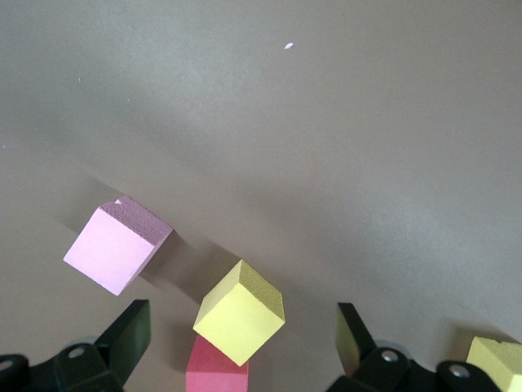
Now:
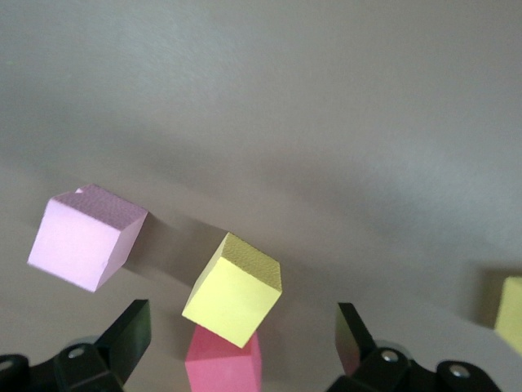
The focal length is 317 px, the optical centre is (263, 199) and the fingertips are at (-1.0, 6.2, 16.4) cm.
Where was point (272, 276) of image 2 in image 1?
[277, 305]
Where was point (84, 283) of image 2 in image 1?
[110, 287]
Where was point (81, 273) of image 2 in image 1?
[109, 278]
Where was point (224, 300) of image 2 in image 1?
[233, 321]
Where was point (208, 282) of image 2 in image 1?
[222, 303]
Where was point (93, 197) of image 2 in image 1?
[130, 209]
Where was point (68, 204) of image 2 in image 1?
[112, 214]
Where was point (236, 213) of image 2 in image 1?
[250, 243]
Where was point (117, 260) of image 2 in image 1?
[140, 270]
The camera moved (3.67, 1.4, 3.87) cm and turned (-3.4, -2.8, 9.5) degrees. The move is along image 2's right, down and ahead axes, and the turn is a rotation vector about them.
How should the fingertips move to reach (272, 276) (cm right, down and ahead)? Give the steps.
In image 1: (277, 305)
Lens distortion: small
Corrected for the turn = (277, 305) rotated by (3.4, 2.8, -9.5) degrees = (308, 280)
Parallax in x = 308 - 272 = 36 px
Pixels from centre = 308 - 263 = 45 px
Depth = (focal length * move right - pixels from centre * move ahead) / parallax = (317 * 3.67 - 45 * 3.87) / 36 = (1163.39 - 174.15) / 36 = 989.24 / 36 = 27.5 cm
Right of the camera = (x - centre x) * depth / focal length = (272 - 263) * 27.5 / 317 = 0.8 cm
Down from the camera = (y - centre y) * depth / focal length = (276 - 199) * 27.5 / 317 = 6.7 cm
From the fingertips = (right, down, depth) - fingertips = (0.8, 6.7, 27.5) - (-1.0, 6.2, 16.4) = (1.8, 0.5, 11.1) cm
If I closed now, would that point be between the fingertips? no
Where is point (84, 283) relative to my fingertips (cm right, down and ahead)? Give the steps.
In image 1: (110, 287)
Lens distortion: small
Corrected for the turn = (110, 287) rotated by (3.4, 2.8, -9.5) degrees = (145, 287)
Parallax in x = 145 - 84 = 61 px
Pixels from centre = 145 - 263 = -118 px
Depth = (focal length * move right - pixels from centre * move ahead) / parallax = (317 * 3.67 - (-118) * 3.87) / 61 = (1163.39 - (-456.66)) / 61 = 1620.05 / 61 = 26.6 cm
Right of the camera: about -15.2 cm
Down from the camera: about 7.1 cm
From the fingertips = (right, down, depth) - fingertips = (-15.2, 7.1, 26.6) - (-1.0, 6.2, 16.4) = (-14.2, 0.9, 10.2) cm
If I closed now, would that point be between the fingertips? no
